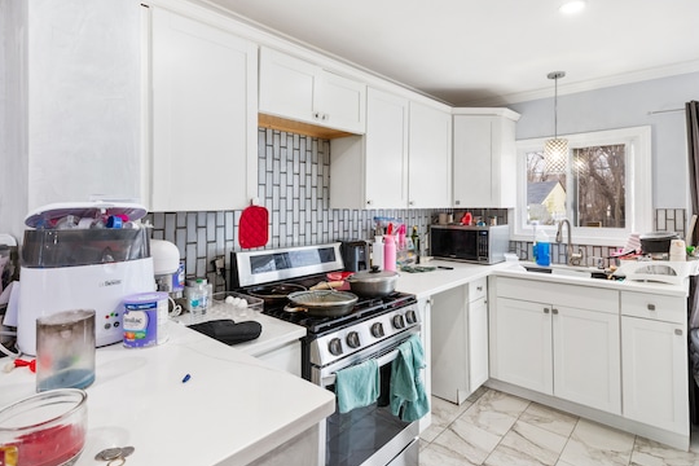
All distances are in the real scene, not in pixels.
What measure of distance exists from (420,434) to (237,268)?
142 cm

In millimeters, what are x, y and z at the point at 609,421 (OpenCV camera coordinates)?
(1630, 1182, 2412)

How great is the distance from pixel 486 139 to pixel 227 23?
2.30 m

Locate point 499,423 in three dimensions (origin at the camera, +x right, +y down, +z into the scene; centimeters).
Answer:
(95, 121, 244)

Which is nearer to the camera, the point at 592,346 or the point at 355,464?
the point at 355,464

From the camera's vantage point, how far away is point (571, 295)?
2.50 meters

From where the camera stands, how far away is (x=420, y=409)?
1.88 m

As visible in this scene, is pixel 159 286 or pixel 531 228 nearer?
pixel 159 286

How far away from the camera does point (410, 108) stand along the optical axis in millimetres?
2831

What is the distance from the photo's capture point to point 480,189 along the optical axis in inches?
129

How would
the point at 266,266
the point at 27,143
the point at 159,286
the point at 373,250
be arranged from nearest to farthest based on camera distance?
1. the point at 27,143
2. the point at 159,286
3. the point at 266,266
4. the point at 373,250

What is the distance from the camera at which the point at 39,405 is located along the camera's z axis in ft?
2.17

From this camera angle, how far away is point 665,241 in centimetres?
238

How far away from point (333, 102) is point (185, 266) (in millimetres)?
1214

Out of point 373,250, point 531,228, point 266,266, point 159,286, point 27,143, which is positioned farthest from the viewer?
point 531,228

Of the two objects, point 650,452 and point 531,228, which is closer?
point 650,452

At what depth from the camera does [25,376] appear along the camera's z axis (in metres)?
0.92

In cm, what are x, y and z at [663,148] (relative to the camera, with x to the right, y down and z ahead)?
(229, -62, 279)

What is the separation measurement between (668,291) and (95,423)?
267 cm

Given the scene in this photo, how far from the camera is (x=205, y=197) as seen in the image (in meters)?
1.67

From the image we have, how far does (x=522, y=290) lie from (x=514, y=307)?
0.14m

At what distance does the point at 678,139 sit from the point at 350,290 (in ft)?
8.62

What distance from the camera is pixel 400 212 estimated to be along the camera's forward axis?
3.29 m
